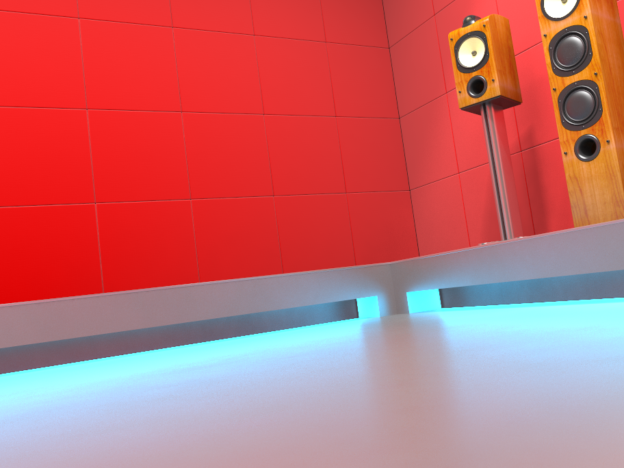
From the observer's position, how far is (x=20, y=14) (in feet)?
10.2

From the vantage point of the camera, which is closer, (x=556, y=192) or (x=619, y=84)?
(x=619, y=84)

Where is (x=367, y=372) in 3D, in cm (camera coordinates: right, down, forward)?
(10, 24, 106)

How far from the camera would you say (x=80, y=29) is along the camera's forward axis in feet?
10.6

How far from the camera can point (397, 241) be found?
3.96 meters

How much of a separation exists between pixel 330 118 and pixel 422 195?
779 millimetres

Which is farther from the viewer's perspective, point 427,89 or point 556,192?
point 427,89

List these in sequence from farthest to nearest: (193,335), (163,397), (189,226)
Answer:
1. (189,226)
2. (193,335)
3. (163,397)

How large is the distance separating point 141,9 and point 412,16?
5.55ft

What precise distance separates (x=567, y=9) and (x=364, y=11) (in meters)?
2.08

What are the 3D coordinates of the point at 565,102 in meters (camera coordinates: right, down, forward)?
(0.95, -0.50, 2.26)

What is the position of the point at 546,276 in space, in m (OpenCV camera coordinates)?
(0.82, 0.15, 2.10)

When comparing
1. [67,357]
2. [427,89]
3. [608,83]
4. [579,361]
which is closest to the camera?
[579,361]

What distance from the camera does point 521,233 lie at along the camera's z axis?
2696 millimetres

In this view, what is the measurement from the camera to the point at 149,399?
1.08m

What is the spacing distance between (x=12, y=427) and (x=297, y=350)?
0.82 m

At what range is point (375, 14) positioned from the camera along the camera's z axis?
4.15 m

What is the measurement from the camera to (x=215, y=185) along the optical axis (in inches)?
136

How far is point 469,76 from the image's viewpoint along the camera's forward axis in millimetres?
2698

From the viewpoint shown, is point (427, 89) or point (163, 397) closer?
point (163, 397)

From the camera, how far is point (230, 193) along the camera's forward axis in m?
3.48

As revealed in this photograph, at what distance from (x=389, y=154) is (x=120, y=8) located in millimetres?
1854

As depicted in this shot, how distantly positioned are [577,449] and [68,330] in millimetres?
2108
